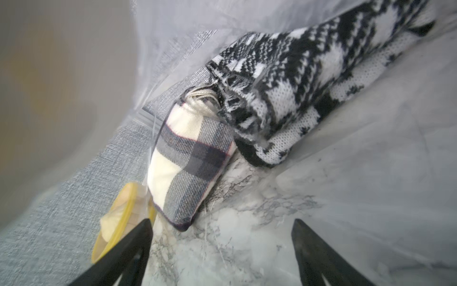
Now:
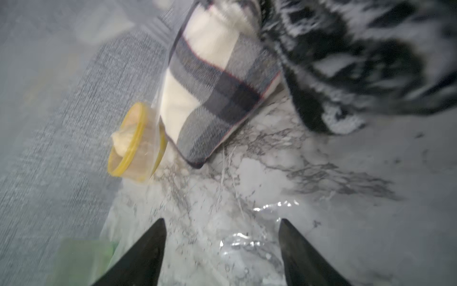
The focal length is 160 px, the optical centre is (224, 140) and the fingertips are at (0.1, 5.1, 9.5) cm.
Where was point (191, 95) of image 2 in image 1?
[174, 163]
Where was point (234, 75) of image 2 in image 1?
[204, 142]
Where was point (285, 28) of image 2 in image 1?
[226, 109]
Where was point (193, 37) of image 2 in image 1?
[173, 123]
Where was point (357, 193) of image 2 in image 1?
[298, 210]
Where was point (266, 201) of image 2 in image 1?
[241, 242]
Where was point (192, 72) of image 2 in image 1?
[173, 146]
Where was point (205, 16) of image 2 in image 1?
[180, 110]
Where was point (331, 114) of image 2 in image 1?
[261, 151]
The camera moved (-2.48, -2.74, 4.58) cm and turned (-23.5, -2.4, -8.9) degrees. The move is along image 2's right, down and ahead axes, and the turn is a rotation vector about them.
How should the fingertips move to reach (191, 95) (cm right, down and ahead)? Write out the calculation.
In image 1: (174, 163)
Lens distortion: small
Without the rotation = (174, 163) rotated by (23.5, 2.4, 8.9) degrees = (182, 89)
Shift in x = 182 − 191 = -9 px, too small to triangulate
Estimated depth ≈ 18.4 cm
Right of the camera ≈ -3.7 cm
Down from the camera ≈ -4.8 cm
From the fingertips = (right, down, depth) − fingertips = (-3.7, -4.8, 18.4) − (0.1, 5.1, 9.5) = (-3.8, -9.9, 8.9) cm
Between the fingers? no
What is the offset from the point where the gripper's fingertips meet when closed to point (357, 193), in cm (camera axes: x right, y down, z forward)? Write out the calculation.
In image 1: (298, 210)
Lens distortion: small
Without the rotation = (298, 210) rotated by (23.5, 2.4, 8.9) degrees = (293, 151)
Shift in x = 293 − 357 = -64 px
Pixels from centre = 293 − 224 = 69 px
Depth = (focal length × move right − pixels from centre × move ahead) / shift = (160 × (-2.48) − 69 × 4.58) / (-64) = (-396.8 − 316.02) / (-64) = -712.82 / (-64) = 11.1 cm
Right of the camera ≈ 9.3 cm
Down from the camera ≈ 3.4 cm
From the fingertips = (right, down, depth) − fingertips = (9.3, 3.4, 11.1) − (0.1, 5.1, 9.5) = (9.2, -1.7, 1.6) cm
Between the fingers? no
